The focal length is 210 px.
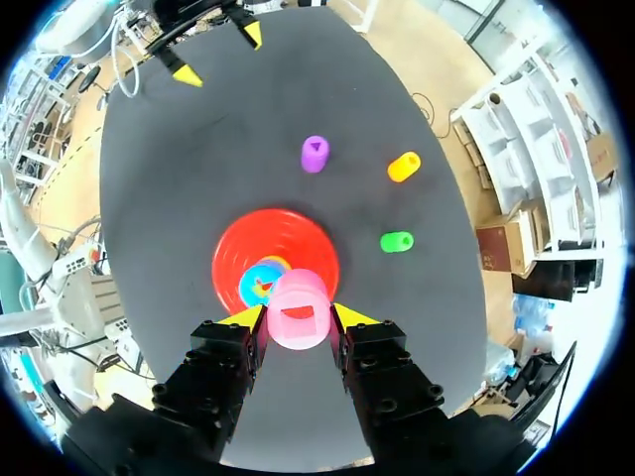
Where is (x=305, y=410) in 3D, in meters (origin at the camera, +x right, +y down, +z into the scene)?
(-0.001, 0.314, 0.270)

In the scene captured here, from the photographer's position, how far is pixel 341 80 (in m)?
0.30

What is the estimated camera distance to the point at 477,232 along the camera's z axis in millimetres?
1088

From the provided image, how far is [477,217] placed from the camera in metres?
1.12

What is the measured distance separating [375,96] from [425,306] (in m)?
0.37

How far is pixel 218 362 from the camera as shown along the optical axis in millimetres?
66

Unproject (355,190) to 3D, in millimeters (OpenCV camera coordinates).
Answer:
(72, -59, 294)

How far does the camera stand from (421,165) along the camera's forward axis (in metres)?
0.30

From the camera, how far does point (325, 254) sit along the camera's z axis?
26.8cm

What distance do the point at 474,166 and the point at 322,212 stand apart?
1.56 metres

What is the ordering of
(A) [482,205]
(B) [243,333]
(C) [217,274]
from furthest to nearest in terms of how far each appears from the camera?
(A) [482,205], (C) [217,274], (B) [243,333]

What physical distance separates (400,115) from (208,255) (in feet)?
1.28

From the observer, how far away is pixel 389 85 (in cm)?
30.5

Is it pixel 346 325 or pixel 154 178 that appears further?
pixel 154 178

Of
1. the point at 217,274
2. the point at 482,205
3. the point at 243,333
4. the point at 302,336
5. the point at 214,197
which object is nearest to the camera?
the point at 243,333

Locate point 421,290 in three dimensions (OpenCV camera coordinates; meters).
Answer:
(0.182, 0.092, 0.287)

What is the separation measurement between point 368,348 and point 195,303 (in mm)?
289

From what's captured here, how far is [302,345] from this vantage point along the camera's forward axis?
4.16 inches

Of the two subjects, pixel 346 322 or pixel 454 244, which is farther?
pixel 454 244

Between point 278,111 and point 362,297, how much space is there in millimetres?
317

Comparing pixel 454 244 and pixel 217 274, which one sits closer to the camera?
pixel 217 274

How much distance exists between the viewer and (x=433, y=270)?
0.29m

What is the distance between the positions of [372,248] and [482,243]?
1360 mm
